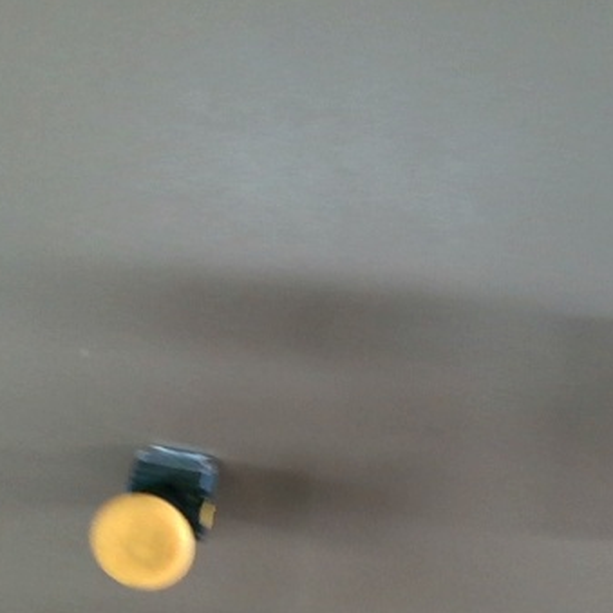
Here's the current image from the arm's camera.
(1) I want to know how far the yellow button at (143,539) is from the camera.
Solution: I'd estimate 27 cm.
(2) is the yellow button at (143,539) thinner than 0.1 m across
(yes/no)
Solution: yes
